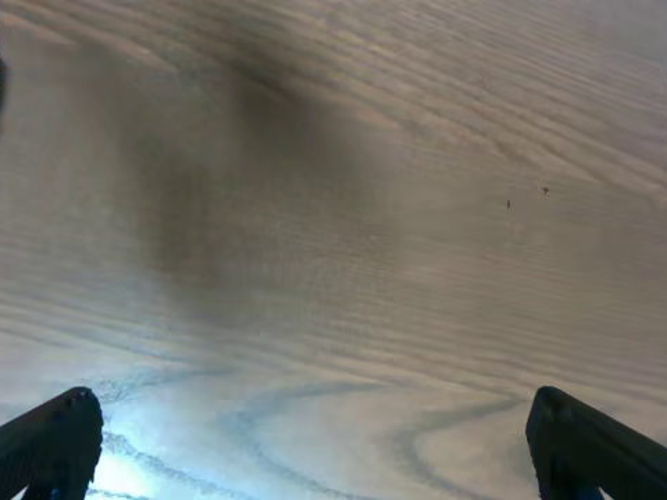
Of the surface at (72, 263) and the surface at (293, 157), the one farther from the camera is the surface at (293, 157).
The range from the camera to the surface at (546, 300) is 356 mm.
Taking depth into account, the surface at (293, 157) and the surface at (546, 300) are 222 mm apart.
Relative to the camera, the surface at (416, 157) sits at a depth of 335 mm.
The surface at (389, 154) and the surface at (72, 263) are 220 mm apart.
